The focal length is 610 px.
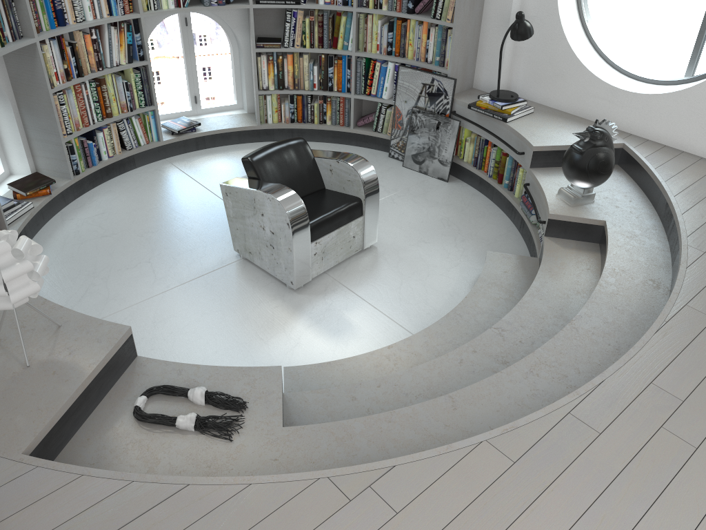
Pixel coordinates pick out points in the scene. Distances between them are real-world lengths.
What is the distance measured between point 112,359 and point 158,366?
0.21 meters

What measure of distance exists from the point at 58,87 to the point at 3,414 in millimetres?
3081

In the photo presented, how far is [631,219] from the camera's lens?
3.88m

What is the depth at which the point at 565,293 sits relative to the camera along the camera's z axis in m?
3.51

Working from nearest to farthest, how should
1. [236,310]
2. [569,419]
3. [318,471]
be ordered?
[318,471] → [569,419] → [236,310]

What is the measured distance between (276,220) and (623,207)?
2264 millimetres

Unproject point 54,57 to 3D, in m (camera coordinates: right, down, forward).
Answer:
(-2.21, -1.39, 4.51)

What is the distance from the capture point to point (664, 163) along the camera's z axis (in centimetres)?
418

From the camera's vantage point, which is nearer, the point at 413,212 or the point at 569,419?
the point at 569,419

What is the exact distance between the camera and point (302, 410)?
8.98 ft

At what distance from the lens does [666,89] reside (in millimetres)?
4426

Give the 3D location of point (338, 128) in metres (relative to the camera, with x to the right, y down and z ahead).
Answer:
(-0.14, -1.14, 5.93)

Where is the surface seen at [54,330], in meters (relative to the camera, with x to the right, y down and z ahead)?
(-1.28, 0.36, 2.63)

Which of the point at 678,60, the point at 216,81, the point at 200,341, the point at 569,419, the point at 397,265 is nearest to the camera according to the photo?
the point at 569,419

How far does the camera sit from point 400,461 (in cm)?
211

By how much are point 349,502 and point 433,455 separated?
13.5 inches

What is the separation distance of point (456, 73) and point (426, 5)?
0.61m

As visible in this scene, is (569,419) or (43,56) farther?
(43,56)

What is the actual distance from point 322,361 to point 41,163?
9.92 ft

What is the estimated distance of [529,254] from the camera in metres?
4.45

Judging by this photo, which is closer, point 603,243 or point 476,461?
point 476,461

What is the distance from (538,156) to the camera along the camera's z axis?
14.5 feet

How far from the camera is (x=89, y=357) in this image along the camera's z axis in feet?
8.21
